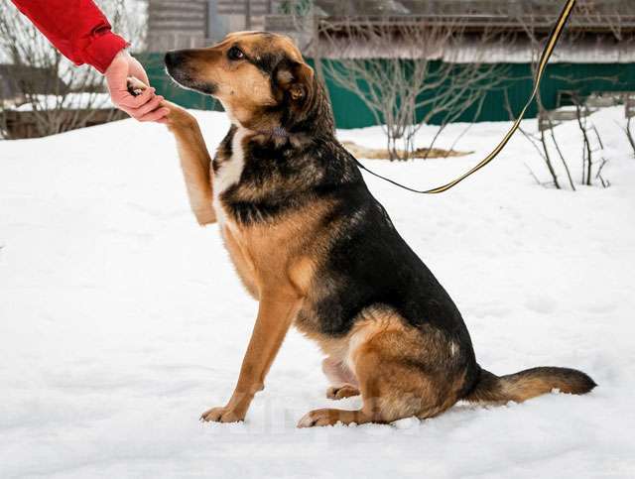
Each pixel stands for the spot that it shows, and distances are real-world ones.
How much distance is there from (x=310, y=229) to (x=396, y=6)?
14.9m

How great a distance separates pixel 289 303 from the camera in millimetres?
2941

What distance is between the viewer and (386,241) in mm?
3078

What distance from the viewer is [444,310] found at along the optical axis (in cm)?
305

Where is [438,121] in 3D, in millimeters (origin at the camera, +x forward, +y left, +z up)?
(17703, -2946, 2886)

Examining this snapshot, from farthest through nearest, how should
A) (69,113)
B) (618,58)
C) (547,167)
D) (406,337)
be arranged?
(618,58), (69,113), (547,167), (406,337)

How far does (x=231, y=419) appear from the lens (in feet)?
9.59

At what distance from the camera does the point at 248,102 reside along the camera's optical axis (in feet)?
9.96

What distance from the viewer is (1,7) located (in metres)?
11.4

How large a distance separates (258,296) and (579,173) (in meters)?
7.13

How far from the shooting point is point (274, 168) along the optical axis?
302 cm

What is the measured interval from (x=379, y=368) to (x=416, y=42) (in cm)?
1375

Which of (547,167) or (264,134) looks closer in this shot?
(264,134)

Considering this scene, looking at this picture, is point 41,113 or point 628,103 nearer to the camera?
point 628,103

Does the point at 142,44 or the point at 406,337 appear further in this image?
the point at 142,44

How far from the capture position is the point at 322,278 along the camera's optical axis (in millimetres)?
3016

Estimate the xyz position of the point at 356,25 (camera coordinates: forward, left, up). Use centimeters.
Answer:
(1570, -85, 464)

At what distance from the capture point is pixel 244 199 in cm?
296

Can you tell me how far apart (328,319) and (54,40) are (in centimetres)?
167

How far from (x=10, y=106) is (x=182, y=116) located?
38.5 ft

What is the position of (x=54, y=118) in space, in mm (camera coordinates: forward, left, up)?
(12023, 4372, 2009)

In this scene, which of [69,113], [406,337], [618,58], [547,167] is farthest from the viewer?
[618,58]

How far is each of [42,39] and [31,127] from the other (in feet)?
5.52
